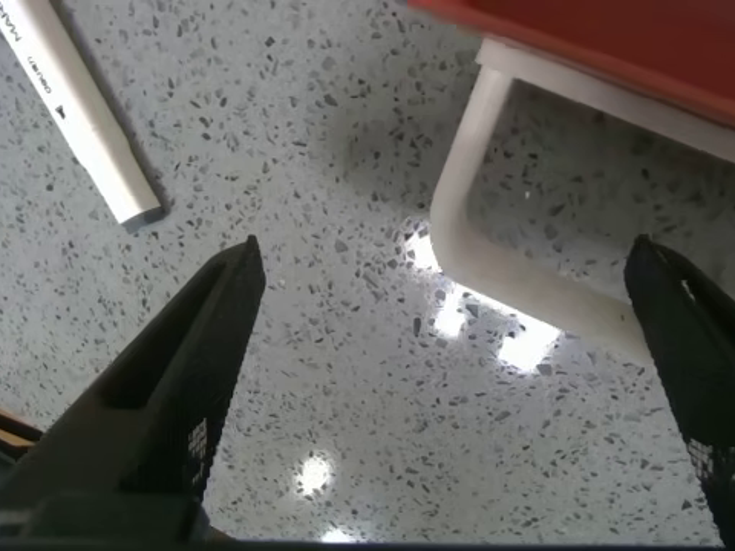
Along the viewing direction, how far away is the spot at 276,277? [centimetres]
18.7 centimetres

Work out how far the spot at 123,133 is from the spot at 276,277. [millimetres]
76 millimetres

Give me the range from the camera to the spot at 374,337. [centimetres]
18.2 centimetres

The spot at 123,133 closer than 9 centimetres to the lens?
No

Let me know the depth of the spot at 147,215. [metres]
0.185 metres

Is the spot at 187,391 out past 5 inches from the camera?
No

